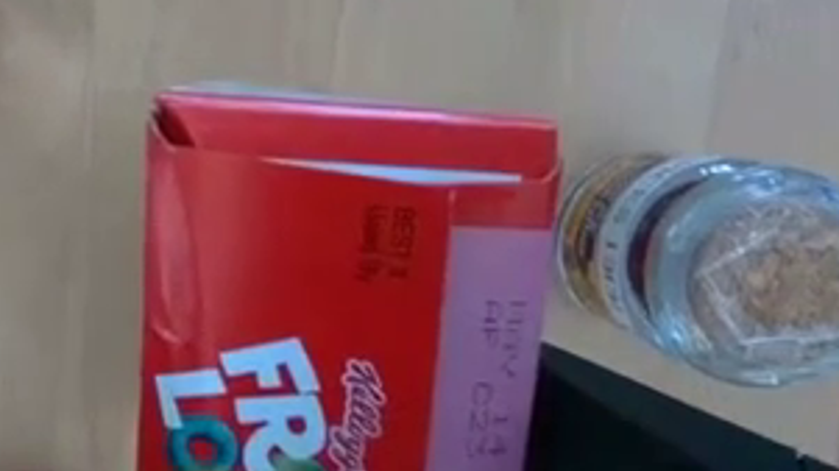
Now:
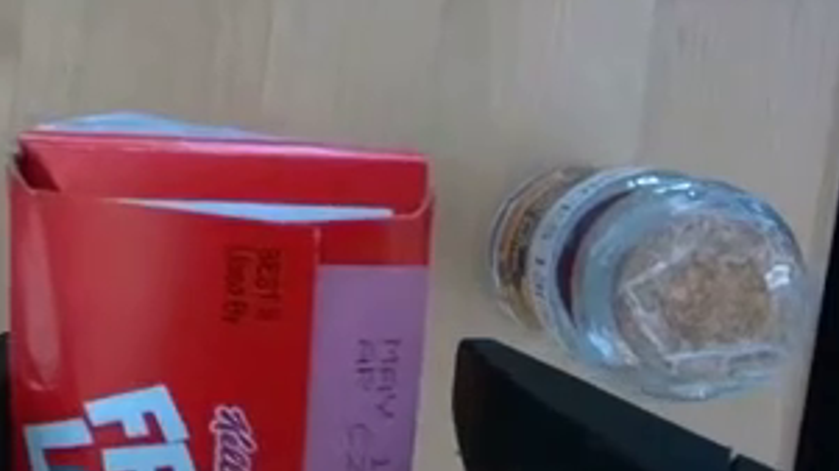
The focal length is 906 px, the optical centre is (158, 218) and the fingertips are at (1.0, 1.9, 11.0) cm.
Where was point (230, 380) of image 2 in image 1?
[362, 335]
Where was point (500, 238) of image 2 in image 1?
[566, 222]
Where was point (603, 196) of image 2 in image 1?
[678, 182]
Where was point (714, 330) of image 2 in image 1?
[790, 316]
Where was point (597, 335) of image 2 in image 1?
[671, 319]
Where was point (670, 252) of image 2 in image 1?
[749, 237]
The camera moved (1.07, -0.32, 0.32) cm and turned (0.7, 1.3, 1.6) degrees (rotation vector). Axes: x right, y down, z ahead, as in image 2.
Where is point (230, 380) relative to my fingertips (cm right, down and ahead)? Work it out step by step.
Match in image 1: (362, 335)
Lens distortion: small
Without the rotation = (362, 335) rotated by (-0.7, -1.3, -1.6) degrees = (344, 340)
Parallax in x = 344 - 230 = 114 px
Pixels from centre = 344 - 158 = 186 px
Depth = (focal length * move right - pixels from centre * move ahead) / parallax = (906 * 1.07 - 186 * 0.32) / 114 = (969.42 - 59.52) / 114 = 909.9 / 114 = 8.0 cm
Right of the camera = (x - centre x) * depth / focal length = (230 - 158) * 8.0 / 906 = 0.6 cm
Down from the camera = (y - centre y) * depth / focal length = (380 - 218) * 8.0 / 906 = 1.4 cm
From the fingertips = (right, down, depth) - fingertips = (0.6, 1.4, 8.0) - (1.0, 1.9, 11.0) = (-0.4, -0.5, -3.0) cm
Would the fingertips close on that exact spot? maybe
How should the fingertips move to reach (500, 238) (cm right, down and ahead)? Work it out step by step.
Match in image 1: (566, 222)
Lens distortion: small
Without the rotation = (566, 222) rotated by (-0.7, -1.3, -1.6) degrees = (542, 222)
Parallax in x = 542 - 500 = 42 px
Pixels from centre = 542 - 158 = 384 px
Depth = (focal length * move right - pixels from centre * move ahead) / parallax = (906 * 1.07 - 384 * 0.32) / 42 = (969.42 - 122.88) / 42 = 846.54 / 42 = 20.2 cm
Right of the camera = (x - centre x) * depth / focal length = (500 - 158) * 20.2 / 906 = 7.6 cm
Down from the camera = (y - centre y) * depth / focal length = (238 - 218) * 20.2 / 906 = 0.4 cm
From the fingertips = (right, down, depth) - fingertips = (7.6, 0.4, 20.2) - (1.0, 1.9, 11.0) = (6.6, -1.5, 9.2) cm
Would the fingertips close on that exact spot? no
